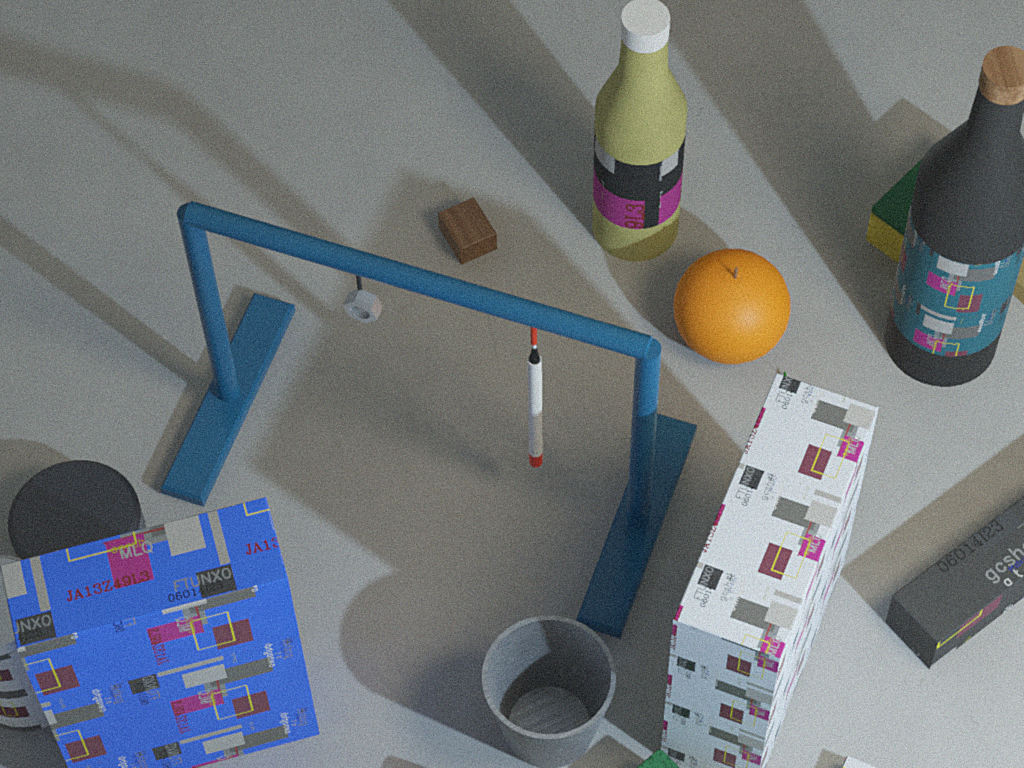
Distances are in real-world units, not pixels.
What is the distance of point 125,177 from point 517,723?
19.74 inches

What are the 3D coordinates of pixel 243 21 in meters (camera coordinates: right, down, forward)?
(-0.197, -0.266, 1.877)

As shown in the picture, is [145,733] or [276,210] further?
[276,210]

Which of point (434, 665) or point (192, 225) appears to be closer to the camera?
point (192, 225)

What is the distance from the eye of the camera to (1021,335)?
5.682 feet

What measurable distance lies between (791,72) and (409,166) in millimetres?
286

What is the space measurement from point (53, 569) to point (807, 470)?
0.426 m

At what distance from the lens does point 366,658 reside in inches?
63.71

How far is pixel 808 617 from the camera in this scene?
1.500m

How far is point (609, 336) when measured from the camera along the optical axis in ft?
4.807

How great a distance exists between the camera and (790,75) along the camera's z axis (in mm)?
1845

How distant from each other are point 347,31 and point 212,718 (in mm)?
575

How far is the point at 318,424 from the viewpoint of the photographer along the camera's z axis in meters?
1.705

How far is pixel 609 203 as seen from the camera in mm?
1718

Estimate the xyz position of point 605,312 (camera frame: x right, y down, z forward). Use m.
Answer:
(0.064, -0.049, 1.746)

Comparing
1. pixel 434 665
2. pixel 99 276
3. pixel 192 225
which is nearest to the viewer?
pixel 192 225

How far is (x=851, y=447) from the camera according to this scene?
146.0 cm
